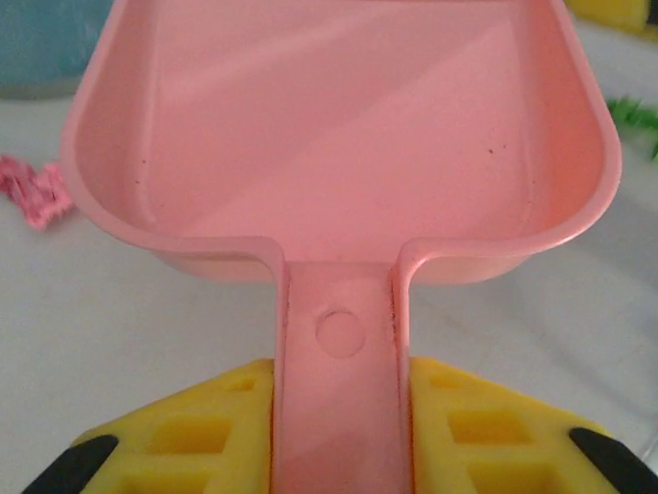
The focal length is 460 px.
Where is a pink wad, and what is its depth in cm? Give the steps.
Location: (29, 188)
Endpoints: (13, 202), (53, 162)
Size in the image = √((53 - 13)² + (202 - 162)²) = 57 px
True size ≈ 3.4 cm
Depth = focal length × true size / size in the image = 460 × 3.4 / 57 = 27.4 cm
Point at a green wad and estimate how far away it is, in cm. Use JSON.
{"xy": [657, 124], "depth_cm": 37.0}
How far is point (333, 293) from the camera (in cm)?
9.2
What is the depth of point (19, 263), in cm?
27.7
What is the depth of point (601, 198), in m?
0.10
